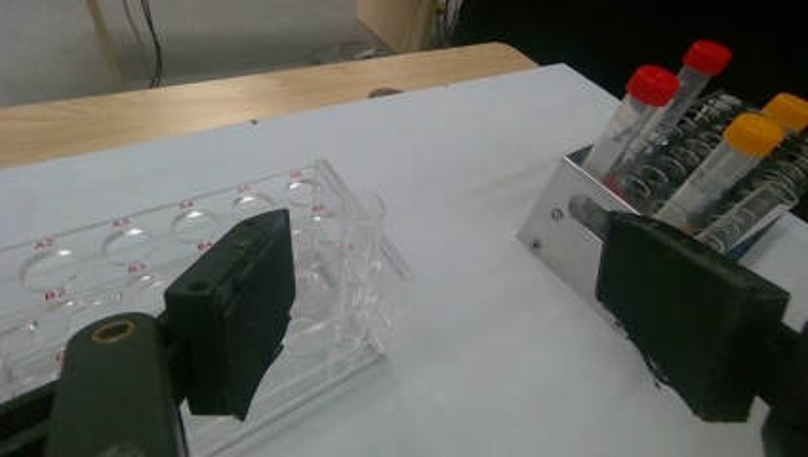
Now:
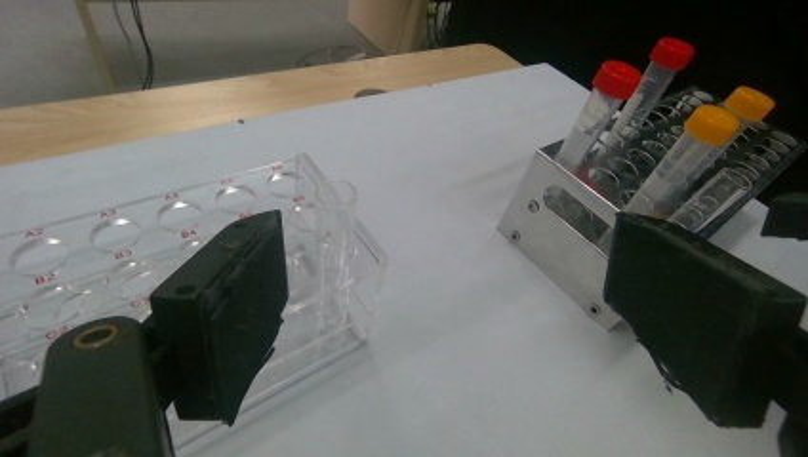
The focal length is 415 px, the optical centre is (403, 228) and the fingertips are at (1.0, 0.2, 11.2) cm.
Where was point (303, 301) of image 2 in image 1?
[325, 320]
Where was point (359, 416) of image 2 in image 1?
[377, 435]
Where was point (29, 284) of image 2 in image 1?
[39, 299]
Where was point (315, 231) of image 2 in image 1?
[335, 242]
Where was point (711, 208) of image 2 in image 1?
[749, 223]
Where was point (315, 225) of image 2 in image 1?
[335, 237]
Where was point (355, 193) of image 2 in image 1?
[383, 207]
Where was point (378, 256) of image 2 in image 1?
[402, 271]
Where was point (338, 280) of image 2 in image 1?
[359, 295]
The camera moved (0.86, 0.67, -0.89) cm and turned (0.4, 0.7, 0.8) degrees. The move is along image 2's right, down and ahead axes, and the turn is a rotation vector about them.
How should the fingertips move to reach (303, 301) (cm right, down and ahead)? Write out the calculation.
Match in image 1: (325, 320)
Lens distortion: small
Without the rotation = (325, 320) rotated by (-0.4, -0.7, -0.8) degrees = (321, 324)
Parallax in y = 324 − 301 = 23 px
Pixels from centre = 324 − 228 = 96 px
Depth = (focal length × move down − pixels from centre × move ahead) / parallax = (415 × 0.67 − 96 × (-0.89)) / 23 = (278.05 − (-85.44)) / 23 = 363.49 / 23 = 15.8 cm
Right of the camera = (x − centre x) × depth / focal length = (303 − 403) × 15.8 / 415 = -3.8 cm
Down from the camera = (y − centre y) × depth / focal length = (301 − 228) × 15.8 / 415 = 2.8 cm
Offset = (right, down, depth) − fingertips = (-3.8, 2.8, 15.8) − (1.0, 0.2, 11.2) = (-4.8, 2.6, 4.6) cm
If I closed now, would that point be between the fingertips? no
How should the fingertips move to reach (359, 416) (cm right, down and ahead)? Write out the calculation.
Match in image 1: (377, 435)
Lens distortion: small
Without the rotation = (377, 435) rotated by (-0.4, -0.7, -0.8) degrees = (375, 439)
Parallax in y = 439 − 416 = 23 px
Pixels from centre = 439 − 228 = 211 px
Depth = (focal length × move down − pixels from centre × move ahead) / parallax = (415 × 0.67 − 211 × (-0.89)) / 23 = (278.05 − (-187.79)) / 23 = 465.84 / 23 = 20.3 cm
Right of the camera = (x − centre x) × depth / focal length = (359 − 403) × 20.3 / 415 = -2.2 cm
Down from the camera = (y − centre y) × depth / focal length = (416 − 228) × 20.3 / 415 = 9.2 cm
Offset = (right, down, depth) − fingertips = (-2.2, 9.2, 20.3) − (1.0, 0.2, 11.2) = (-3.2, 9.0, 9.1) cm
If I closed now, would that point be between the fingertips? no
